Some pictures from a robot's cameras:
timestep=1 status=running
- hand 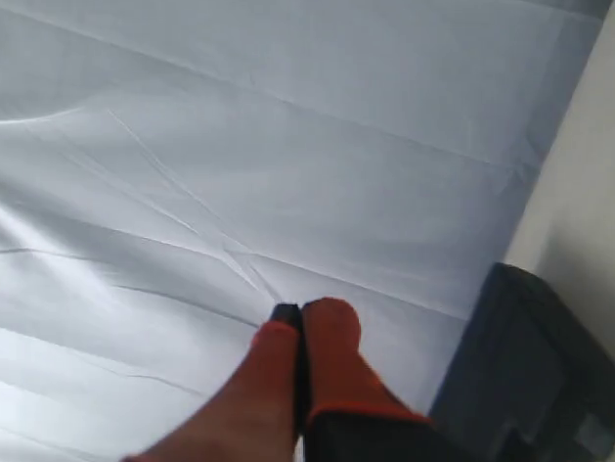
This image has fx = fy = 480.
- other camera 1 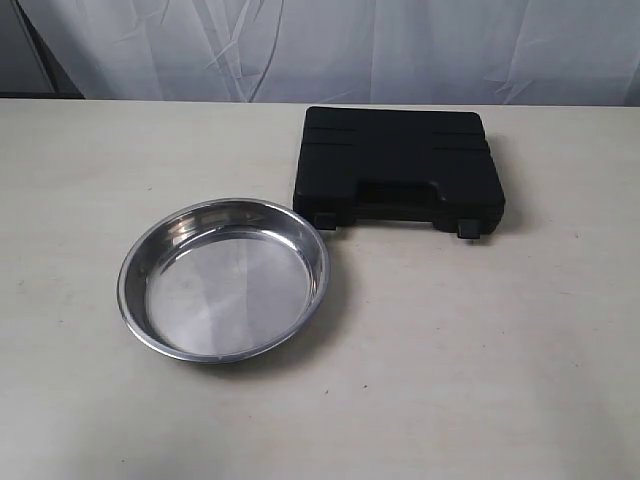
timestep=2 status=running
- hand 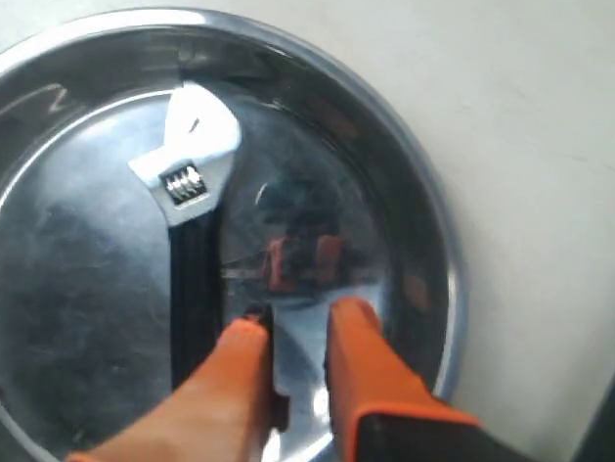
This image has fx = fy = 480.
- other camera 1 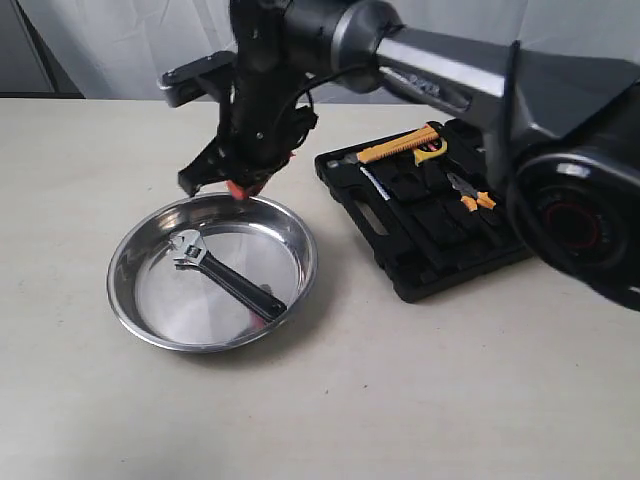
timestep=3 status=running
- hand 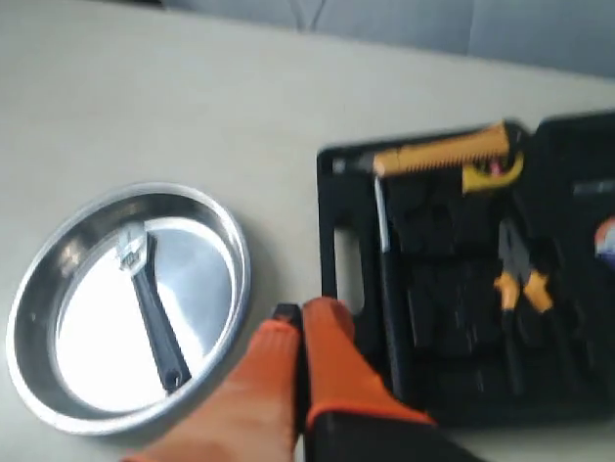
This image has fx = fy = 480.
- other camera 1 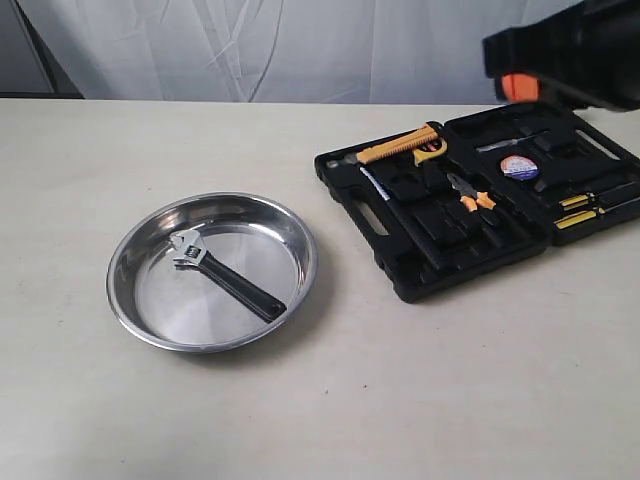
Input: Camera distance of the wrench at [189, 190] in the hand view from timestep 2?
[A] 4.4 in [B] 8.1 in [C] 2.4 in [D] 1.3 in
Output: [B] 8.1 in
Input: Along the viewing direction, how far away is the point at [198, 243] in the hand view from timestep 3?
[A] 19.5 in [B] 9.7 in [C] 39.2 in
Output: [A] 19.5 in
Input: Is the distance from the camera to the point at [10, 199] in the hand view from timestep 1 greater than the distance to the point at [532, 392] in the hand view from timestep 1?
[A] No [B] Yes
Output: [B] Yes
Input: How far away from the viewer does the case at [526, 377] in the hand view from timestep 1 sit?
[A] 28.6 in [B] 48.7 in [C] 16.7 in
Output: [C] 16.7 in
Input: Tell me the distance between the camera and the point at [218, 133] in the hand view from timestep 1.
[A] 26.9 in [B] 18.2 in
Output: [A] 26.9 in
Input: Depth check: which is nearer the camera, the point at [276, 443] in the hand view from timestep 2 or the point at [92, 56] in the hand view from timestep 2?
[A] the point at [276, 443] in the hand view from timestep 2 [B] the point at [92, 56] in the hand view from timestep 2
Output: [B] the point at [92, 56] in the hand view from timestep 2
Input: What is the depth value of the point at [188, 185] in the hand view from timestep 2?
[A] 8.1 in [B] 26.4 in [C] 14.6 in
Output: [A] 8.1 in
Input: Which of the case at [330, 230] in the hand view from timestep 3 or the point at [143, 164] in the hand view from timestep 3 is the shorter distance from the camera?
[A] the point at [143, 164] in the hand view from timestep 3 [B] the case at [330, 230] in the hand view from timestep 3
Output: [B] the case at [330, 230] in the hand view from timestep 3
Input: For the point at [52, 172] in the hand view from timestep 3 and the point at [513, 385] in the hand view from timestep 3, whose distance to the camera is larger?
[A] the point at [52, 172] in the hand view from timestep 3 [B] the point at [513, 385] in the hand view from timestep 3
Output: [A] the point at [52, 172] in the hand view from timestep 3
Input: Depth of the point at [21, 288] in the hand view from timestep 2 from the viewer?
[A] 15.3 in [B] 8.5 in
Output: [B] 8.5 in
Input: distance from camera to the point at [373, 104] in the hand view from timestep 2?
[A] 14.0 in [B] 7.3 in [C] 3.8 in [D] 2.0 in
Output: [B] 7.3 in
